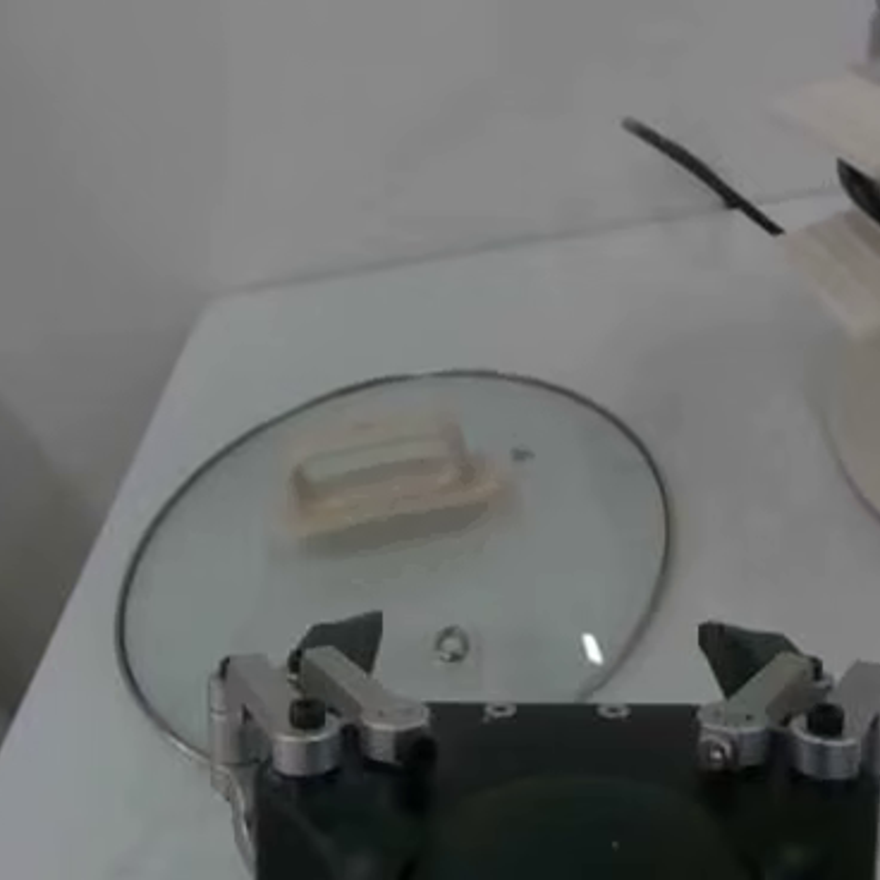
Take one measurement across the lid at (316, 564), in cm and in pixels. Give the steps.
Actual size: about 28.0 cm
Endpoints: (118, 596), (666, 509)
Apparent size = sqrt((666 - 118)^2 + (596 - 509)^2) = 555 px
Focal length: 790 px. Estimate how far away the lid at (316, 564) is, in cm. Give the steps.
Depth = focal length * actual size / apparent size = 790 * 28.0 / 555 = 39.9 cm
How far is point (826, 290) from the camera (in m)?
0.300
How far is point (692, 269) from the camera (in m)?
0.585
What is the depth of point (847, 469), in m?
0.385
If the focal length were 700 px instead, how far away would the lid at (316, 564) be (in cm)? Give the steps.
Depth = focal length * actual size / apparent size = 700 * 28.0 / 555 = 35.3 cm
